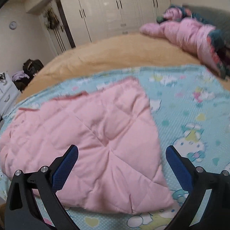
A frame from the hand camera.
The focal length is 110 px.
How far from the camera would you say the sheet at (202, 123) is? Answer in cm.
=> Approximately 23.8cm.
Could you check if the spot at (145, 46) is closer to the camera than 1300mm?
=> Yes.
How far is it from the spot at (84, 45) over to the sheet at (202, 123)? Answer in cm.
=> It's about 166.6cm.
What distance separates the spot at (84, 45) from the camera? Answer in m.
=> It's about 1.321m away.
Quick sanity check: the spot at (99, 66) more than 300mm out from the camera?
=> Yes.
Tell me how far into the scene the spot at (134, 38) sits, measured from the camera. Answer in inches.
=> About 41.6in.
